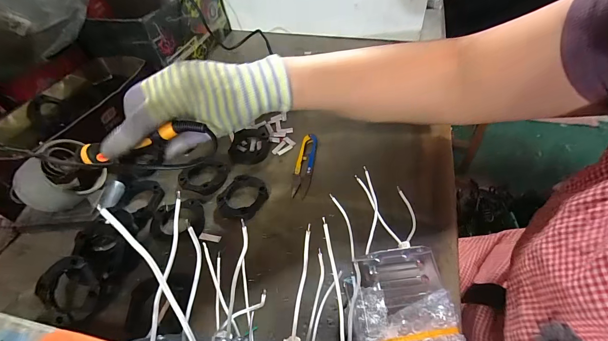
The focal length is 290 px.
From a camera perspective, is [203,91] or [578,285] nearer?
[578,285]

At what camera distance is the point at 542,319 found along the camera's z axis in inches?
7.92

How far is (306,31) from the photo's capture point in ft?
1.94

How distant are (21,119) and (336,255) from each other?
1.561ft

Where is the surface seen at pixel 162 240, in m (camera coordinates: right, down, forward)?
(-0.148, 0.074, 0.302)

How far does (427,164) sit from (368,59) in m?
0.14

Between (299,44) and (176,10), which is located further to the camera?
(299,44)

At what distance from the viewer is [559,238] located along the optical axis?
19.6 cm

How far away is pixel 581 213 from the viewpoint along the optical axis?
0.19 metres

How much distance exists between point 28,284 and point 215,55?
0.47 m

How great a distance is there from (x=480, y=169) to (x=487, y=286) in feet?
3.87

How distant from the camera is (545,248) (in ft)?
0.67

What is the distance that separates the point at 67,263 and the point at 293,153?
260 mm

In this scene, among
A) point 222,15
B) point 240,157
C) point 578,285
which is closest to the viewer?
point 578,285

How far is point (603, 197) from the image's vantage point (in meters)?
0.18

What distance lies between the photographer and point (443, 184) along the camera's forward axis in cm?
31.8

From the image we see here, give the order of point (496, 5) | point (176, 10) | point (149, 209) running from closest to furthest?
point (149, 209), point (176, 10), point (496, 5)

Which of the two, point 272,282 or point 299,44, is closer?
point 272,282

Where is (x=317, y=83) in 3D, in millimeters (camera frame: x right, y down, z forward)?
(14, -88, 292)

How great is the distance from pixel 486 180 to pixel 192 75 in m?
1.46

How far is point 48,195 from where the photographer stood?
0.29 m

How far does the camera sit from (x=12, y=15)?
0.38 metres

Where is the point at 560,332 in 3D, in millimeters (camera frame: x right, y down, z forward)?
(167, 106, 187)
